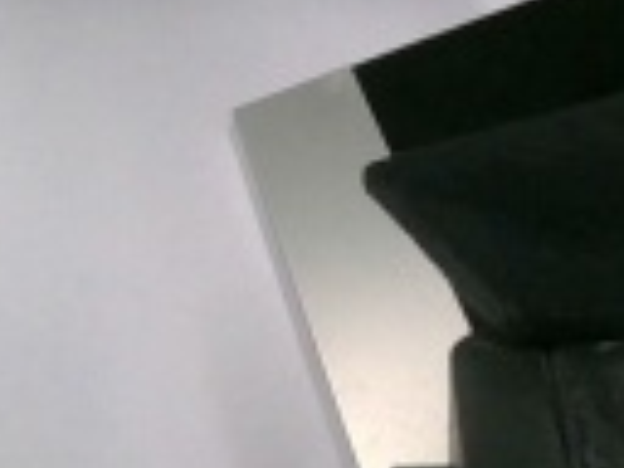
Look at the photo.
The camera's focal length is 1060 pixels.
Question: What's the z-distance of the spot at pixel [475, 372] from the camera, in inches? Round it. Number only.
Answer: 4

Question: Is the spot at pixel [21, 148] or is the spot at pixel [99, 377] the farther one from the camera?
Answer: spot at pixel [21, 148]

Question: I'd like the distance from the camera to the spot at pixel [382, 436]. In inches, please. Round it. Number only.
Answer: 8

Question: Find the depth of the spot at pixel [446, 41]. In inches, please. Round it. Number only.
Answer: 10

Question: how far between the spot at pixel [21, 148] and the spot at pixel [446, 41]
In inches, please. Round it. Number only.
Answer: 4

